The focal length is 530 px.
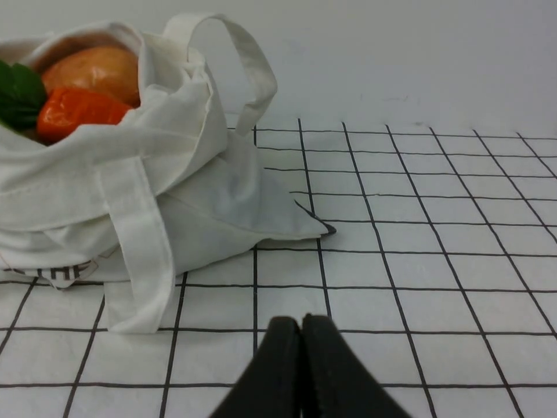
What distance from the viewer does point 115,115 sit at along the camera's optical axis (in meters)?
0.329

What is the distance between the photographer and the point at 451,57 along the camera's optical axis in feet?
1.786

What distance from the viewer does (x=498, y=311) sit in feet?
1.202

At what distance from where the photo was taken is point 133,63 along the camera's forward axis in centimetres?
36.5

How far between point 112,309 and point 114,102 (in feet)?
0.432

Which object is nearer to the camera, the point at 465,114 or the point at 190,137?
the point at 190,137

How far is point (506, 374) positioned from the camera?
323 mm

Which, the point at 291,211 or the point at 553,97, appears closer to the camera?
the point at 291,211

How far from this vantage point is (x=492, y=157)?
545 mm

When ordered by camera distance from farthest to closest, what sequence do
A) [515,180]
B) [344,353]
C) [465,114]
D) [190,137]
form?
1. [465,114]
2. [515,180]
3. [190,137]
4. [344,353]

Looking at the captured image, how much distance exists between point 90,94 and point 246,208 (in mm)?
120

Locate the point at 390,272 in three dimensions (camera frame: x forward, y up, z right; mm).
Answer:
(394, -48, 84)

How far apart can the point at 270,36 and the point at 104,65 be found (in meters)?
0.223

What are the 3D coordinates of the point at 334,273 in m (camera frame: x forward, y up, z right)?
(0.389, -0.048, 0.042)

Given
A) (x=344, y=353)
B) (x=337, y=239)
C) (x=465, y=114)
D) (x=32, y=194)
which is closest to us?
(x=344, y=353)

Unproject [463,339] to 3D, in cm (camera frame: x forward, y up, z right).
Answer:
(34.3, -8.6, 12.1)

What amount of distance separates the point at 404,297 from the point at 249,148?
15.2 cm

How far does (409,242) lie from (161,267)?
8.42 inches

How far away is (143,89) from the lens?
337 mm

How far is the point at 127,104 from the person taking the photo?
35.5cm

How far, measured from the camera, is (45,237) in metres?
0.298

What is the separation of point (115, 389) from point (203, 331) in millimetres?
62

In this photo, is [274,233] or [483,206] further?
[483,206]
